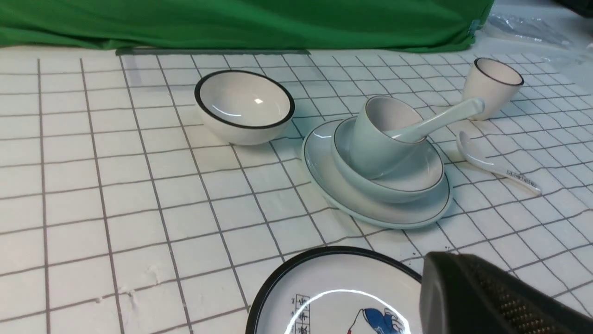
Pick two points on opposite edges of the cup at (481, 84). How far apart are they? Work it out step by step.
True size ≈ 6.9 cm
Edges: (468, 73), (504, 104)
Apparent size = sqrt((504 - 468)^2 + (104 - 73)^2) = 48 px
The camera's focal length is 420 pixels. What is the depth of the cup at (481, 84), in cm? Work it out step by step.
Depth = focal length * true size / apparent size = 420 * 6.9 / 48 = 60.4 cm
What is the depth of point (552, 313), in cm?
8.8
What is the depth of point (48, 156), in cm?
41.7
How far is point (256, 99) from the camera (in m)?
0.51
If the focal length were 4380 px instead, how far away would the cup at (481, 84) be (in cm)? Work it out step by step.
Depth = focal length * true size / apparent size = 4380 * 6.9 / 48 = 629.6 cm
